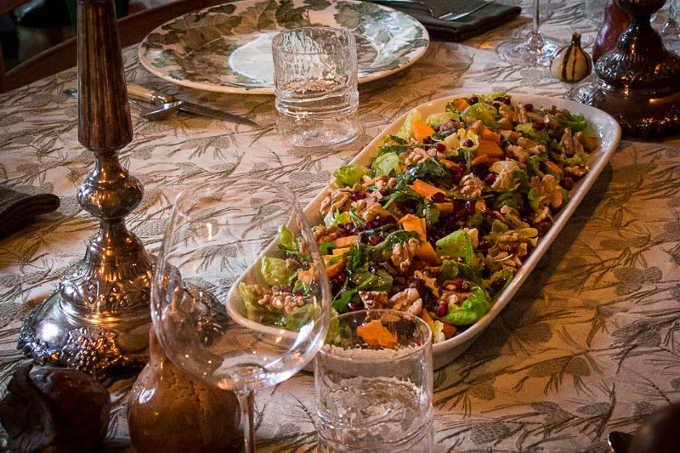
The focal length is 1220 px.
The leafy green located at 424,173 and the wine glass foot located at 527,52: which of them is farther from the lens?
the wine glass foot
I'd like the distance from the camera to the empty wine glass located at 240,288. No need to be exact.
roughly 71 cm
Where along the depth axis is pixel 604,94, counting from the camera? No need to be exact.
roughly 116 cm
What depth would a depth sensor at the camera report for the silver knife located at 185,105? No need to be exact.
roughly 120 cm
Distance from the drinking glass located at 376,383 to the silver knife located at 185,105? No need to be exact.
roughly 53 cm
How far apart, point to point, are the empty wine glass located at 240,288 and the leafy green located at 424,173? No need to be exact.
roughly 30 cm
Relative to pixel 220,202, how far back does pixel 364,247 sit? No need to be exact.
roughly 18 cm
